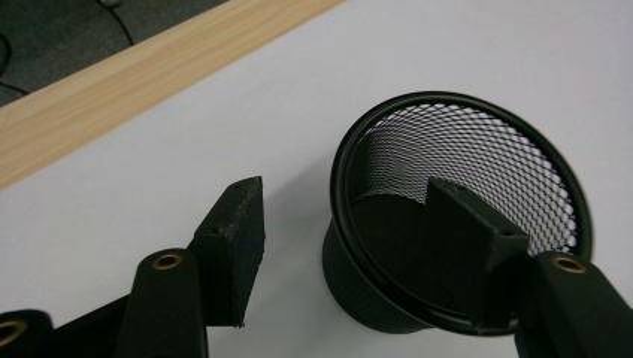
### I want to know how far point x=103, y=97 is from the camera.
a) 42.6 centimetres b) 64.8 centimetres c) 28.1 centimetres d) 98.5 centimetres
c

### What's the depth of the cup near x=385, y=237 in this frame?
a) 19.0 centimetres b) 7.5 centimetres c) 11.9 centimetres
a

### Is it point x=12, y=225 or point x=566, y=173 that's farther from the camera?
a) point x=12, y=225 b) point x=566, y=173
a

